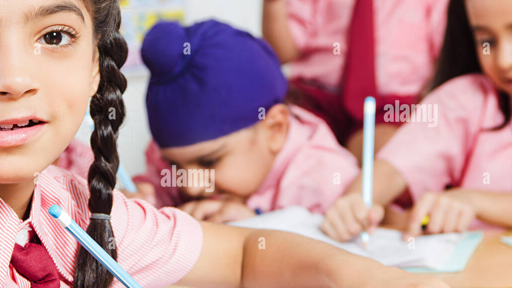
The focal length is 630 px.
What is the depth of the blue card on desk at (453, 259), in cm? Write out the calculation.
Opposite edges: (414, 272), (482, 232)
True size: about 10.8 cm
Size in the image = sqrt((482 - 414)^2 + (272 - 232)^2) = 79 px
Depth = focal length * true size / size in the image = 630 * 10.8 / 79 = 86.1 cm
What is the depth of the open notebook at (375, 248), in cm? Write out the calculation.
Opposite edges: (230, 223), (470, 256)
True size: about 35.2 cm
Size in the image = sqrt((470 - 230)^2 + (256 - 223)^2) = 242 px
Depth = focal length * true size / size in the image = 630 * 35.2 / 242 = 91.6 cm
